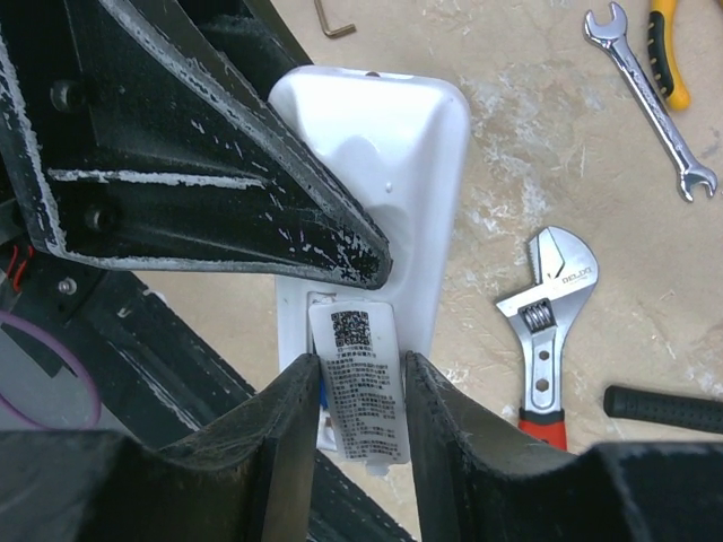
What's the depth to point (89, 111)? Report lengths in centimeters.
Around 11.3cm.
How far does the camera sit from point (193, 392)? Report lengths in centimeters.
It's about 39.3cm away.
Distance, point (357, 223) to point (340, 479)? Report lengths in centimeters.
Somewhere around 31.3cm.
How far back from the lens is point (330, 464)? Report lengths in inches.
Point (330, 464) sits about 14.8in away.
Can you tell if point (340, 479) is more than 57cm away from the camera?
no
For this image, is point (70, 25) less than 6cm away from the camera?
no
